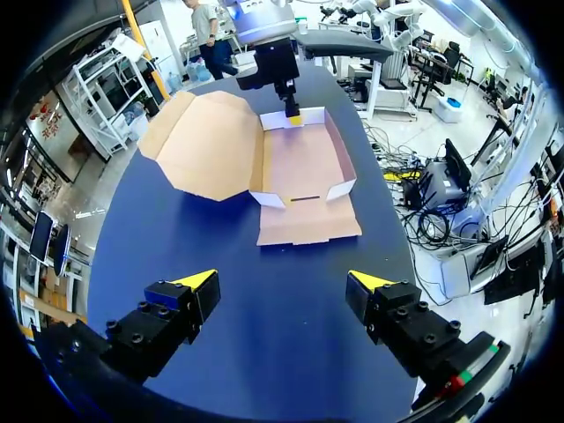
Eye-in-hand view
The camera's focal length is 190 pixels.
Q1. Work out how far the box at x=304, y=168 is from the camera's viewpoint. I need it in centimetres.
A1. roughly 30.9 centimetres

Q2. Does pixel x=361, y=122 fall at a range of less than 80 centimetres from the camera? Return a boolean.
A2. true

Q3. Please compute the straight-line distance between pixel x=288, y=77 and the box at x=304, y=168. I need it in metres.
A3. roughly 0.162 metres

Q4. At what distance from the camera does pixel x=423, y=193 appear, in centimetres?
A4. roughly 91.0 centimetres

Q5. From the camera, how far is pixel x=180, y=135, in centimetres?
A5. roughly 22.5 centimetres

